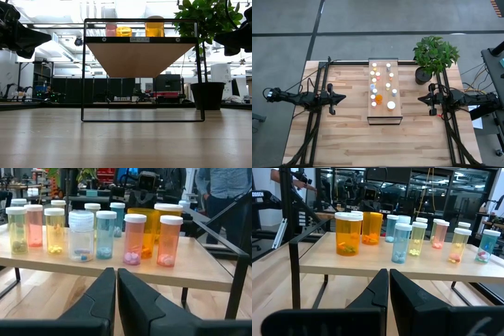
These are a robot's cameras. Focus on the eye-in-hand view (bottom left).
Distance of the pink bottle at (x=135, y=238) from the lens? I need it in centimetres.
It's 26.1 centimeters away.

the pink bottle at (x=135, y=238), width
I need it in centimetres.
It measures about 2.3 centimeters.

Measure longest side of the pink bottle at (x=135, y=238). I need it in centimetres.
Maybe 6.6 centimeters.

